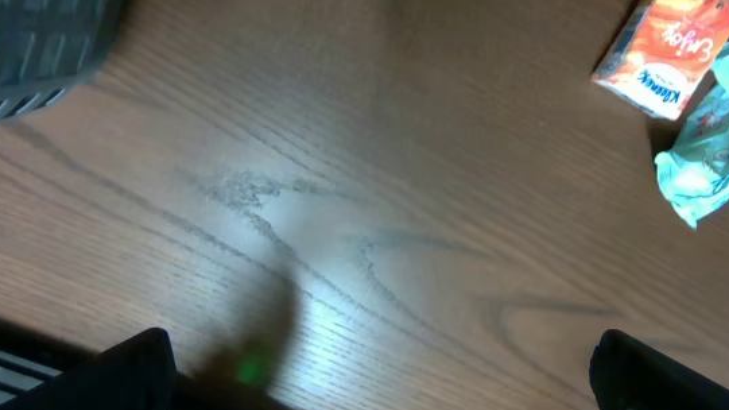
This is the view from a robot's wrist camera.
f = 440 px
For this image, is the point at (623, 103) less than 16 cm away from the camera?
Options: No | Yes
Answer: No
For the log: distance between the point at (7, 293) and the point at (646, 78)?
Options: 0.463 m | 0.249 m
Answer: 0.463 m
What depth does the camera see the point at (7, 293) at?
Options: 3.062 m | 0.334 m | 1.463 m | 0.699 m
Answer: 0.334 m
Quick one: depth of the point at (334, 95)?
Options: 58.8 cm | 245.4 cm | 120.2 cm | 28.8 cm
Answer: 28.8 cm
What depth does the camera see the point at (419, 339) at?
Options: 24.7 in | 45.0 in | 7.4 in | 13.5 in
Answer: 13.5 in
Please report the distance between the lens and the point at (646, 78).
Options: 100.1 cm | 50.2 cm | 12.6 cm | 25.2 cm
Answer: 25.2 cm
